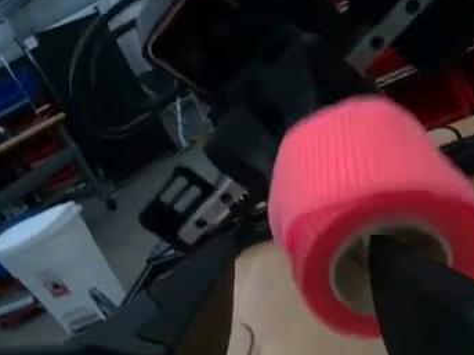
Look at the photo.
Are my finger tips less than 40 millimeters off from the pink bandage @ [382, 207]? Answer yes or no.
yes
